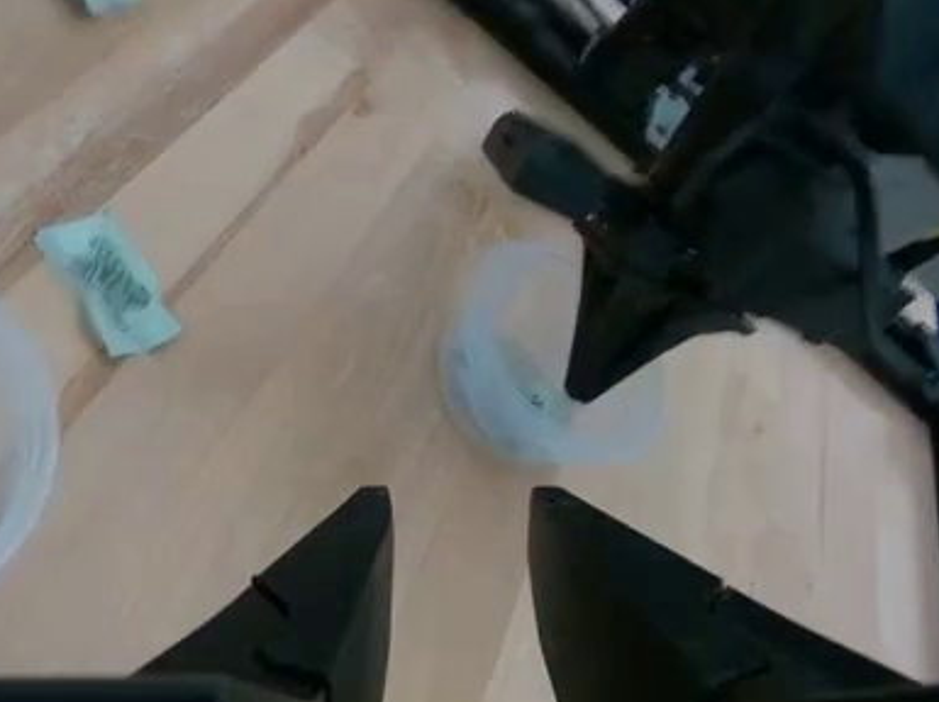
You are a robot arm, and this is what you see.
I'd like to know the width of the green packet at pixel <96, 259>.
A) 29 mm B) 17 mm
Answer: A
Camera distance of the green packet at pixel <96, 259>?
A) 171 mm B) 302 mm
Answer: B
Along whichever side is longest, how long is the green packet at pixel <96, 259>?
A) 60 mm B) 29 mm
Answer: A
